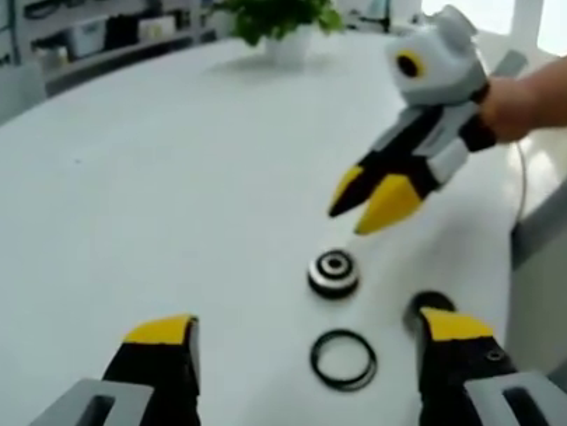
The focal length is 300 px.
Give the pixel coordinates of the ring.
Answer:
(342, 358)

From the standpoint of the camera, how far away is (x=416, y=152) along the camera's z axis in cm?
19.9

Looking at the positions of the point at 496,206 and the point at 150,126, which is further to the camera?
the point at 150,126

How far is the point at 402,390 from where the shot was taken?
0.169m

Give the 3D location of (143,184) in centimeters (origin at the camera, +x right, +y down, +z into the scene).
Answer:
(-18.0, -3.3, 35.1)

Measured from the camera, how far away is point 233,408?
0.543ft

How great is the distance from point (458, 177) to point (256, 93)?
0.442 meters

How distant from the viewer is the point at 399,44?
0.197 metres

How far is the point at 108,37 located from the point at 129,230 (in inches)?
85.91

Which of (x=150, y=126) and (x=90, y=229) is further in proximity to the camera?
(x=150, y=126)

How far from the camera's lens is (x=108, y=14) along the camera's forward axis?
1766 millimetres

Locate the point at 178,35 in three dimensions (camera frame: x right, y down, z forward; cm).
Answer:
(-89.1, -141.8, 201.8)

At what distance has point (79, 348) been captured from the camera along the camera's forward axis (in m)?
0.184

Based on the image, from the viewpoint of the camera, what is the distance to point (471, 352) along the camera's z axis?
73 mm

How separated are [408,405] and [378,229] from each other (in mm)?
130

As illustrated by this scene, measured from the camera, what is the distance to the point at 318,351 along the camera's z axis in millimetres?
198

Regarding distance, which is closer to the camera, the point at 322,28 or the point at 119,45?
the point at 322,28

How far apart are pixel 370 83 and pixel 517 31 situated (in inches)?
197.40
